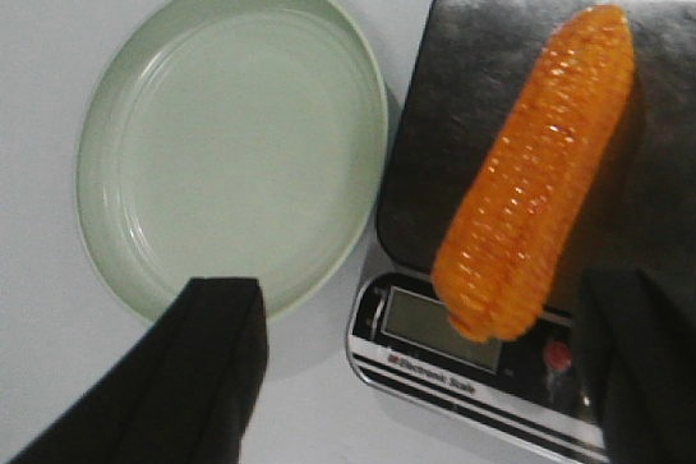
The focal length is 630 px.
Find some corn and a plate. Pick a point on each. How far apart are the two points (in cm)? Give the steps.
Corn: at (501, 249), depth ≈ 22.6 cm
Plate: at (231, 156), depth ≈ 35.8 cm
Difference across the image ≈ 13.7 cm
Depth difference = 35.8 - 22.6 = 13.2 cm
Total distance = √(difference across the image² + depth difference²) = √(13.7² + 13.2²) = 19.0 cm
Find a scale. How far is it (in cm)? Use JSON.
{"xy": [517, 390], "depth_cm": 26.4}
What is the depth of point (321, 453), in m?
0.310
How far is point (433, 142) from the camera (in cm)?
28.6
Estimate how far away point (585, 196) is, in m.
0.258
